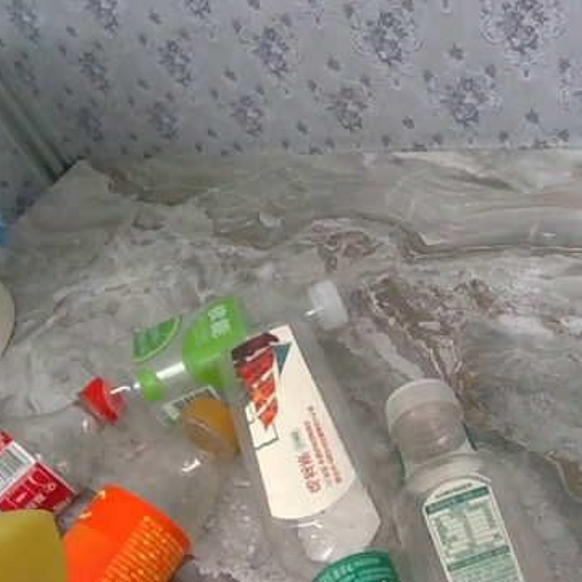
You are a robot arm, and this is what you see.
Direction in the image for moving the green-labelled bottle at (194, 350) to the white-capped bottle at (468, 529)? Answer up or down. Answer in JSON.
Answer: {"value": "down"}
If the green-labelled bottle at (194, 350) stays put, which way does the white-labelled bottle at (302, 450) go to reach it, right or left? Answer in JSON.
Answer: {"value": "left"}
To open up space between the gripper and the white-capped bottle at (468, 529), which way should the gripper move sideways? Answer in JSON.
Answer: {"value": "left"}
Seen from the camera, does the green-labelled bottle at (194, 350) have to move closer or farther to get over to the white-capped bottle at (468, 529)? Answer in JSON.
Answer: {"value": "closer"}
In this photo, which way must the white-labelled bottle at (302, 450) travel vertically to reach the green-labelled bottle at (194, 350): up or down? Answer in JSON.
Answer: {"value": "up"}
